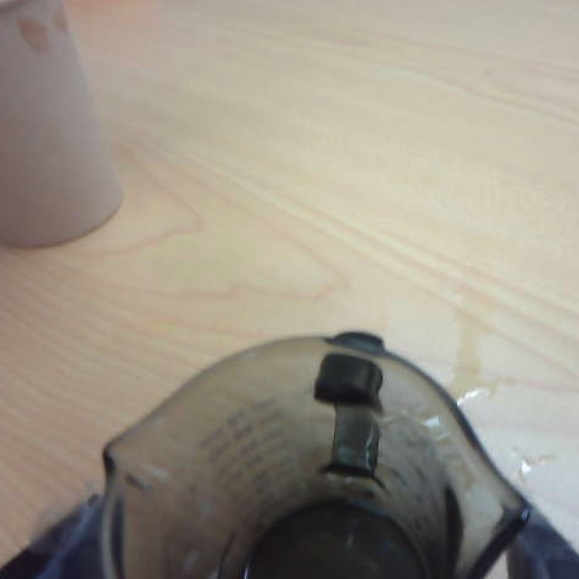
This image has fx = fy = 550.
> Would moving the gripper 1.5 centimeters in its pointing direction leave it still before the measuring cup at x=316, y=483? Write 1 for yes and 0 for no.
1
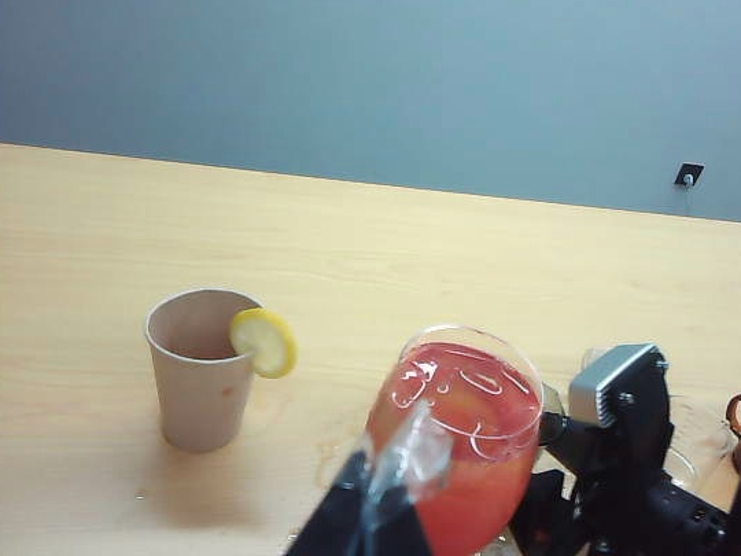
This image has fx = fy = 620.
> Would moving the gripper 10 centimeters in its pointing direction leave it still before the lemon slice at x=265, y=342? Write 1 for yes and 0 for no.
1
